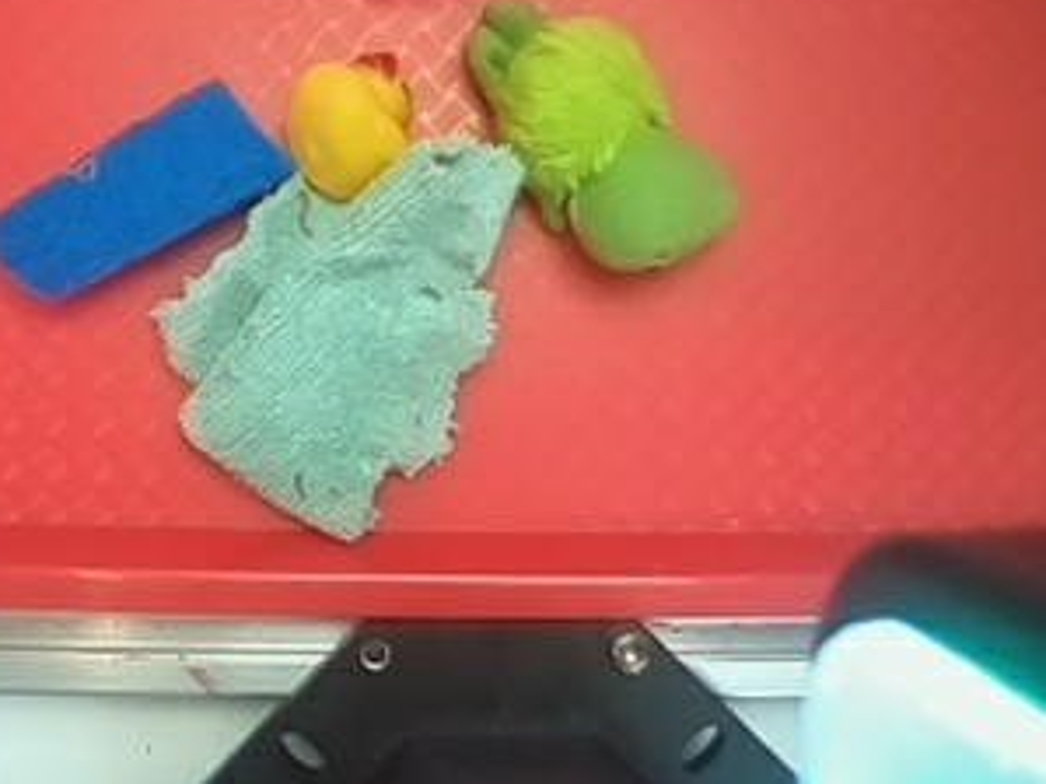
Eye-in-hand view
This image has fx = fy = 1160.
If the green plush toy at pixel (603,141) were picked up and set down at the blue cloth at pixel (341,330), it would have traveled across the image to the left.
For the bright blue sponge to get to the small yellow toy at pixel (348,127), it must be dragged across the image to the right.
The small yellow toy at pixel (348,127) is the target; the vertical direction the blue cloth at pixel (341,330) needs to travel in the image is up.
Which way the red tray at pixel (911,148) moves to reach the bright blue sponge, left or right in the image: left.
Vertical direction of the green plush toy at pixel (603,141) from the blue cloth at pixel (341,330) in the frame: up
